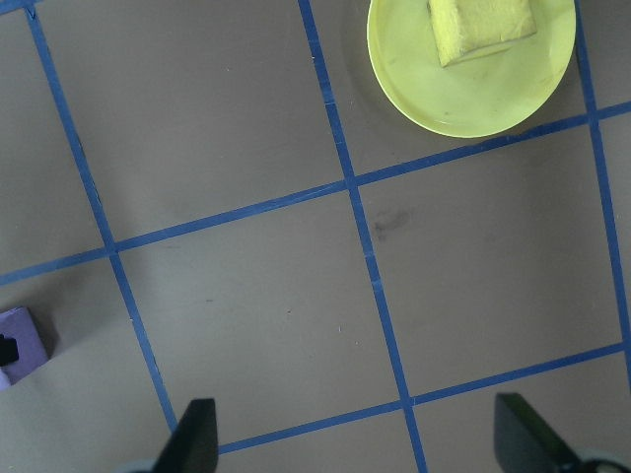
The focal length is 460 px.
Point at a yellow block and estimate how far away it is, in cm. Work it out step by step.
Position in the image: (483, 25)
Edge pixels: (434, 33), (532, 14)
Apparent span = √((532 − 434)² + (33 − 14)²) = 100 px
True span ≈ 8.0 cm
Distance = focal length × true span ÷ apparent span = 460 × 8.0 ÷ 100 = 36.8 cm
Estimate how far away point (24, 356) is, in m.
0.432
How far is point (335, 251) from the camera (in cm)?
45.2
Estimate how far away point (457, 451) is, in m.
0.492
